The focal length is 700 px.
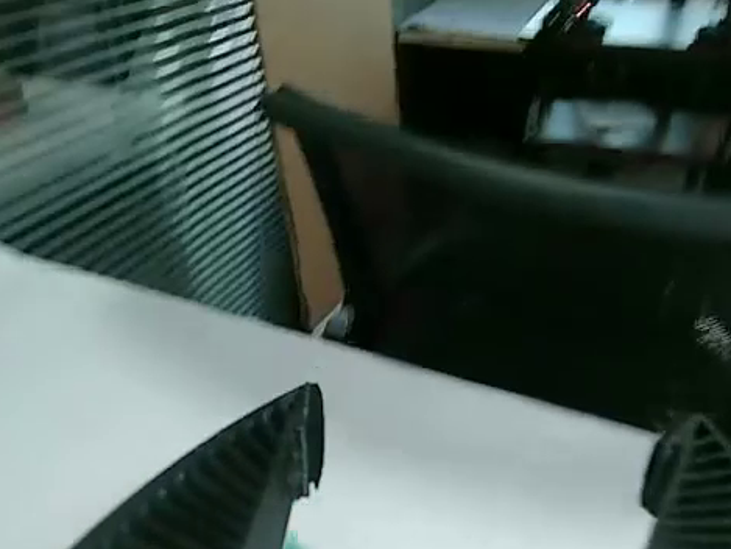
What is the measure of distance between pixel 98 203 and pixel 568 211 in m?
0.730

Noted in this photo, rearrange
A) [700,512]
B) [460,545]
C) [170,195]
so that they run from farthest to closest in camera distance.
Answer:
1. [170,195]
2. [460,545]
3. [700,512]

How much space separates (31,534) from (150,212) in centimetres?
71.1

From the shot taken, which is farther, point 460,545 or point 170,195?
point 170,195

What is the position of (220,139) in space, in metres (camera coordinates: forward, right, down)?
(1.209, -0.248, -0.230)

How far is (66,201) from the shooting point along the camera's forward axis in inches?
37.76

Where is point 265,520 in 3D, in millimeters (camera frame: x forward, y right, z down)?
(103, -15, 36)

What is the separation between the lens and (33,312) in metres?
0.651

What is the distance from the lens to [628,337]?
0.596m

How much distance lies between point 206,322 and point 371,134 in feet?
0.758

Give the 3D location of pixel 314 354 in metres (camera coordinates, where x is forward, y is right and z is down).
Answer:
(0.603, -0.044, 0.069)

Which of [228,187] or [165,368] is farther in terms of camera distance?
[228,187]

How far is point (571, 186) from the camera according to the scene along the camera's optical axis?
1.660ft

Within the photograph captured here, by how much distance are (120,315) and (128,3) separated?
548 millimetres

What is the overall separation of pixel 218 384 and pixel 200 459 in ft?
1.537

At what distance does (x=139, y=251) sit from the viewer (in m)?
1.097

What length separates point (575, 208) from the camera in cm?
50.5

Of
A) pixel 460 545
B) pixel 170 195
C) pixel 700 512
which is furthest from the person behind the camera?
pixel 170 195

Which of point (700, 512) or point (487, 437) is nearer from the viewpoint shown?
point (700, 512)

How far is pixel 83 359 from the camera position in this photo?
23.35 inches

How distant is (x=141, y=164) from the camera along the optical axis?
106.5 centimetres

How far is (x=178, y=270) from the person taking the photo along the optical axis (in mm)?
1183

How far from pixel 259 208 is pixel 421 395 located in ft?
2.763
